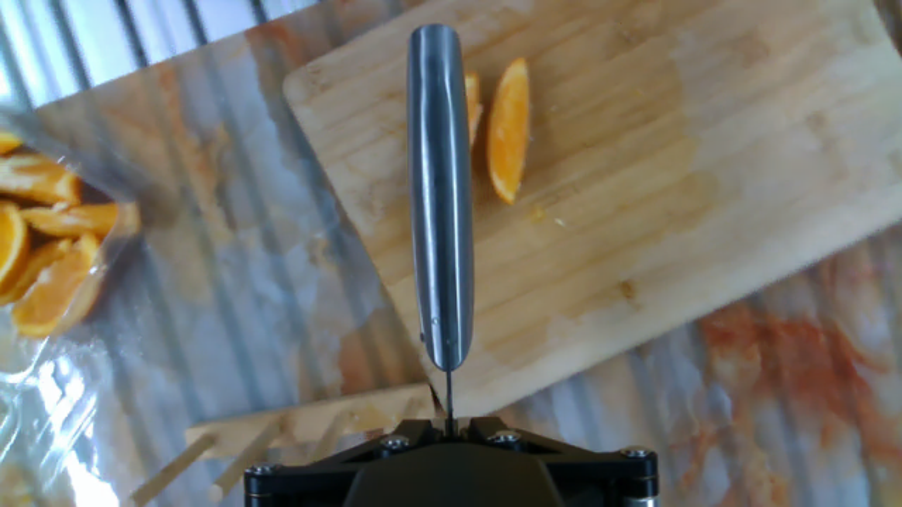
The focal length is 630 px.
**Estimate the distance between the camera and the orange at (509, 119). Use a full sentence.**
Seen from the camera, the orange at (509, 119) lies at a depth of 359 mm.

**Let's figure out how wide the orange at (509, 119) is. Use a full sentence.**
The span of the orange at (509, 119) from edge to edge is 22 mm.

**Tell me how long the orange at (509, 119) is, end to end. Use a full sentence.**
End to end, the orange at (509, 119) spans about 78 mm.

